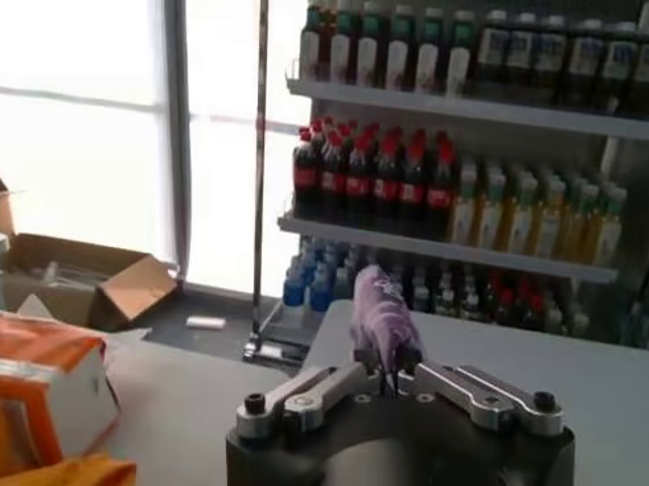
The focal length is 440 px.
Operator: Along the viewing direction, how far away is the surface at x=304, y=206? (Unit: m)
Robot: About 1.216 m.
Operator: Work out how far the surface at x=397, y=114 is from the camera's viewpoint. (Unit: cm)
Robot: Roughly 137.7 cm.
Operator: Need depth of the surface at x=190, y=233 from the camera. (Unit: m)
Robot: Maybe 2.061 m.
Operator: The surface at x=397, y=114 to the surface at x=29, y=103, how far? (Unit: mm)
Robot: About 1716 mm, straight-line.
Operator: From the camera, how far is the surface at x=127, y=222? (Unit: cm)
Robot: Close to 215.0 cm.
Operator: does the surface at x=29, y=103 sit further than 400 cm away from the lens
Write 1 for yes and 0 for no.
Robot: 0
